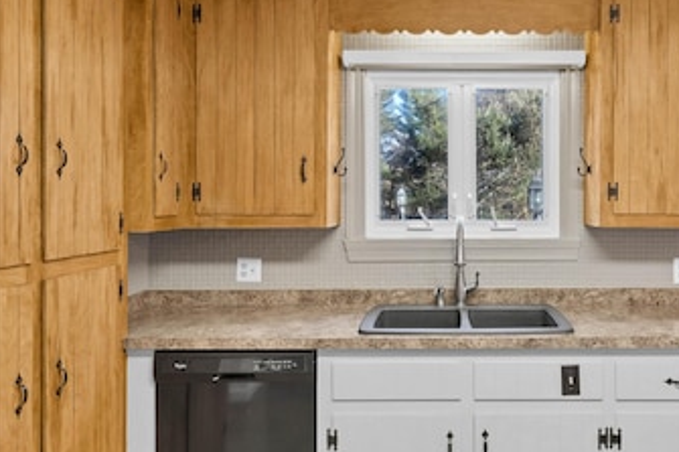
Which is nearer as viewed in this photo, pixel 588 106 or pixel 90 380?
pixel 90 380

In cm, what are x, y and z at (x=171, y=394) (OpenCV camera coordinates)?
(-59, 60, 280)

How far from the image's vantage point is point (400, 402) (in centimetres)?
269

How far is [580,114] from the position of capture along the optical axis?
3163 mm

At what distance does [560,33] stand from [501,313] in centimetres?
123

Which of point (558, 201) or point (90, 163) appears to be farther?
point (558, 201)

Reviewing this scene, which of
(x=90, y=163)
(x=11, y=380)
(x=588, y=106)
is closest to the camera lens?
(x=11, y=380)

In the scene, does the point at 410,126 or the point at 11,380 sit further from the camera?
the point at 410,126

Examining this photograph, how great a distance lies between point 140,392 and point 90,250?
59 centimetres

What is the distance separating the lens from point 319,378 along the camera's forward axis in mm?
2720

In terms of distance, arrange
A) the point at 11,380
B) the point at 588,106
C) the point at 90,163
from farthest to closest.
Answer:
the point at 588,106 → the point at 90,163 → the point at 11,380

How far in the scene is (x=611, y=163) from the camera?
288 centimetres

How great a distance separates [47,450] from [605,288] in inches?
86.9

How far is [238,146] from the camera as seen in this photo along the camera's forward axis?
310 cm

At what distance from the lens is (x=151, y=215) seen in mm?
2854

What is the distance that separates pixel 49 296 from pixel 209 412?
75 cm

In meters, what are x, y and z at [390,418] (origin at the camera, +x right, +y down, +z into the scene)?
(0.19, 0.69, 2.69)

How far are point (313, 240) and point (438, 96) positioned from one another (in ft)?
2.83

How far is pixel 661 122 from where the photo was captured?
2.81 meters

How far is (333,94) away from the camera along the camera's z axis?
10.2 feet

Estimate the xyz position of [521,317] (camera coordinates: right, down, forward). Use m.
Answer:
(0.78, 0.39, 3.12)

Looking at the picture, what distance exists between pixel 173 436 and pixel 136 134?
1093 millimetres

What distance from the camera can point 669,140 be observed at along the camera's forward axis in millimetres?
2817
